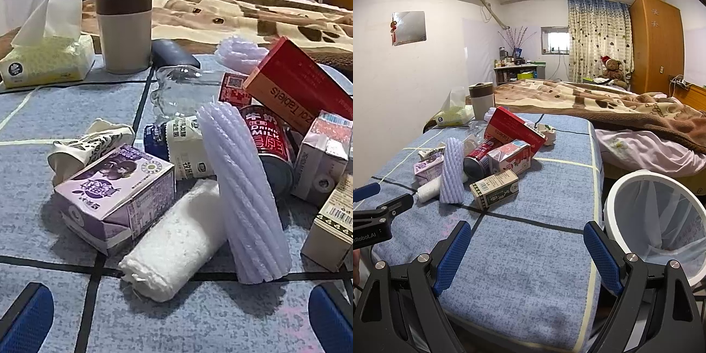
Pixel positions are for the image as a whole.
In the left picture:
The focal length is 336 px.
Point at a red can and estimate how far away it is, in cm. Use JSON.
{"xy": [268, 147], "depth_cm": 22.7}
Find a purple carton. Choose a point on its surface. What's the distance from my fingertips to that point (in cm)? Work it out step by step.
Where the fingertips would meet: pixel (182, 279), depth ≈ 13.1 cm
Purple carton: pixel (116, 197), depth ≈ 20.7 cm
Ahead = object depth - fingertip depth = 20.7 - 13.1 = 7.6 cm
Right of the fingertips ≈ -4.1 cm
Down from the fingertips ≈ -3.2 cm
Total distance = √(ahead² + right² + down²) = √(7.6² + (-4.1)² + (-3.2)²) = 9.2 cm
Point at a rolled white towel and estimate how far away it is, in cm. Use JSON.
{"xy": [176, 240], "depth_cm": 19.7}
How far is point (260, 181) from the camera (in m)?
0.190
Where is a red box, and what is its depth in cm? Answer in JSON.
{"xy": [301, 87], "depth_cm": 26.7}
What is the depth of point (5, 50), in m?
0.681
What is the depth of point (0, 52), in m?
0.675
